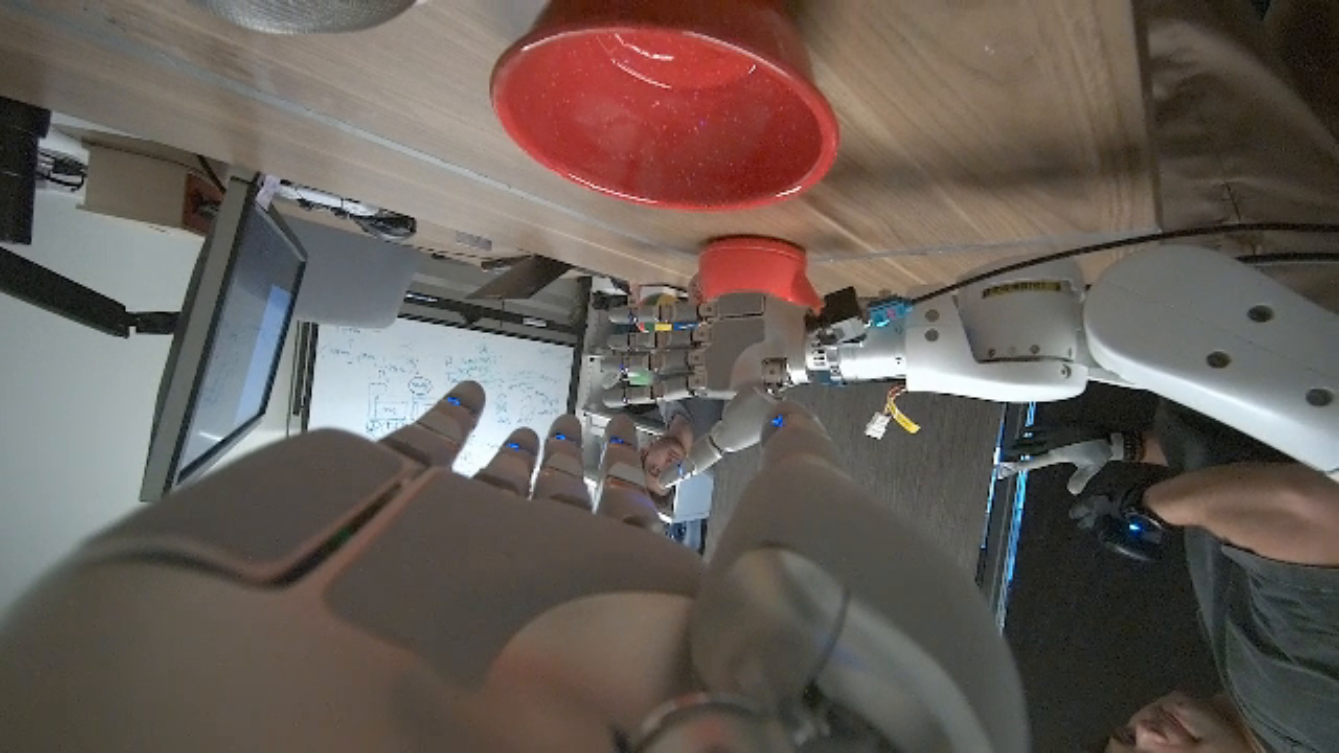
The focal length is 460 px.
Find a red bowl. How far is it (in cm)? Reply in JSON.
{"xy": [657, 101], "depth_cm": 26.8}
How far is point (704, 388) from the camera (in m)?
0.42
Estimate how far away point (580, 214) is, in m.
0.54
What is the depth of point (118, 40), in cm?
31.2
